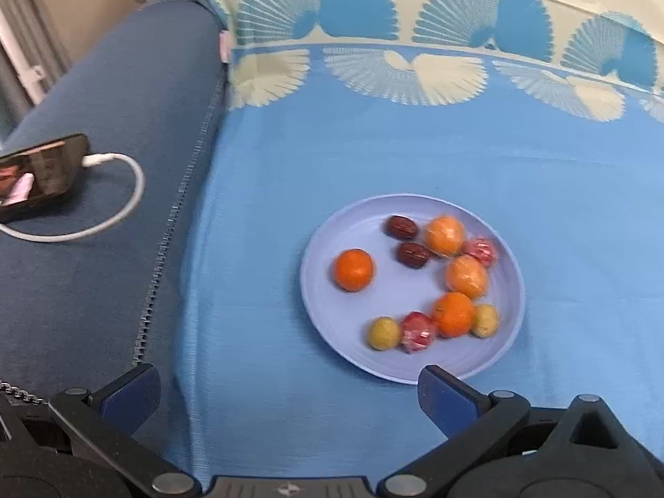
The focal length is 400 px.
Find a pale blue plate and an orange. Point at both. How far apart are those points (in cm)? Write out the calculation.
Pale blue plate: at (399, 290), depth: about 34.0 cm
Orange: at (355, 266), depth: about 33.2 cm
Offset in the image plane: about 4.6 cm
Depth offset = 34.0 - 33.2 = 0.8 cm
Distance = sqrt(offset in the image plane^2 + depth offset^2) = sqrt(4.6^2 + 0.8^2) = 4.7 cm
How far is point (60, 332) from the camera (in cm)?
21.5
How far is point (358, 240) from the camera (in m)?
0.372
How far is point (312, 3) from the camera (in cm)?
51.8
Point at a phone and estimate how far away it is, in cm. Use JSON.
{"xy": [11, 187], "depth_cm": 23.2}
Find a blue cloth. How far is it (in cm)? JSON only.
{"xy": [612, 221], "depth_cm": 35.5}
